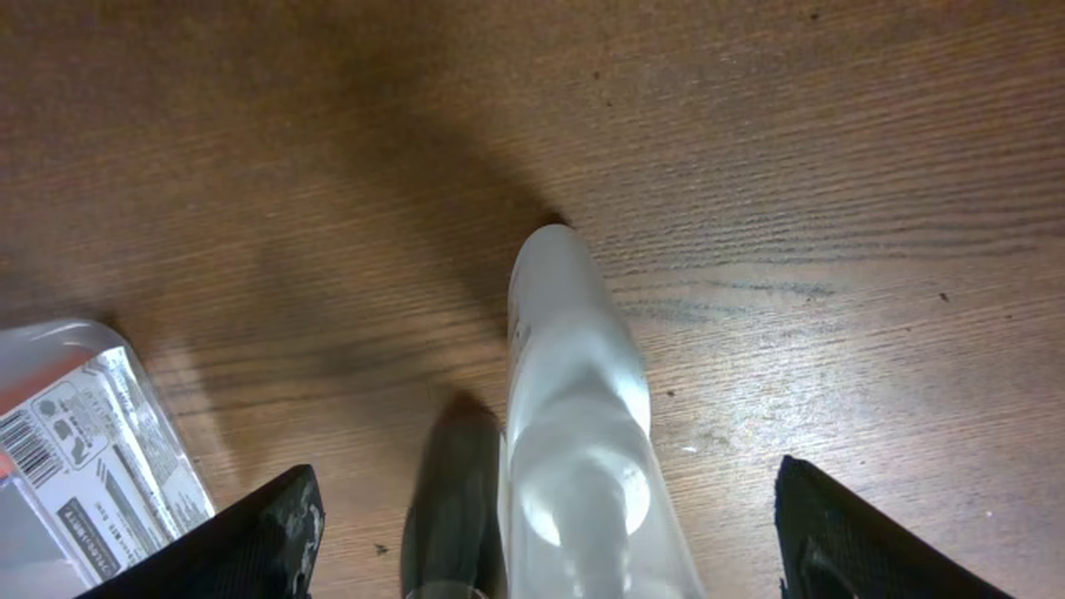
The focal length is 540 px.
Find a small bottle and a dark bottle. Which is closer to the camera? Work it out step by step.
Small bottle: at (563, 481), depth ~ 9.6 cm
Dark bottle: at (453, 568), depth ~ 15.6 cm
Comparison: 9.6 < 15.6
Closer to the camera: small bottle
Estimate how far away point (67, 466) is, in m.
0.17
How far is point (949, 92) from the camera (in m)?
0.18
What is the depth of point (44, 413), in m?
0.17
